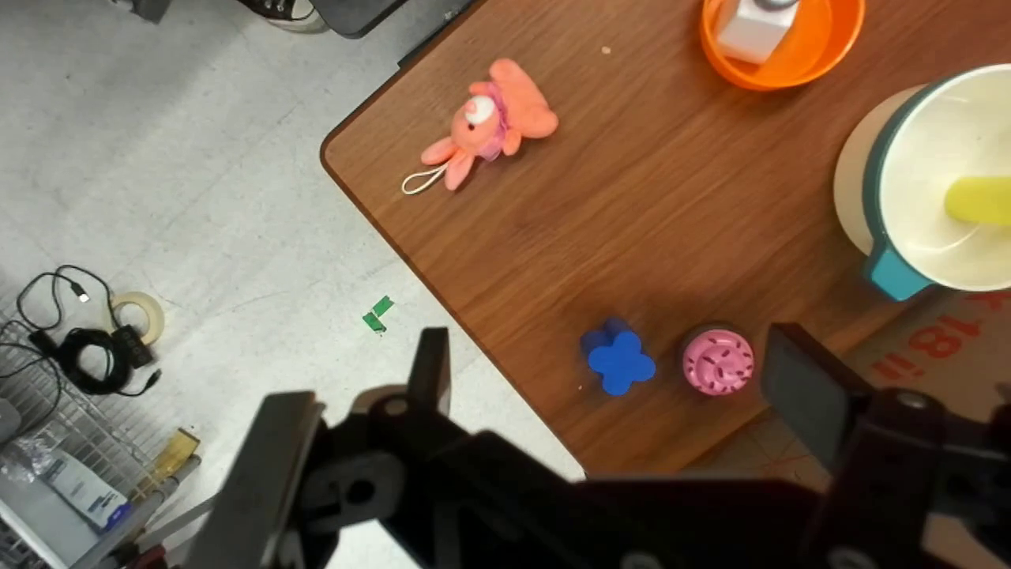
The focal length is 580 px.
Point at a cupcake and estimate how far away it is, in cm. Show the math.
Pixel: (719, 363)
Edges: (718, 328), (718, 396)
Size in the image = 396 - 328 = 68 px
Physical size ≈ 4.2 cm
Depth = focal length · physical size / size in the image = 580 · 4.2 / 68 = 35.8 cm
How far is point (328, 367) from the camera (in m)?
1.171
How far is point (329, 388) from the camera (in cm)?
118.0
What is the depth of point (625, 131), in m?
0.375
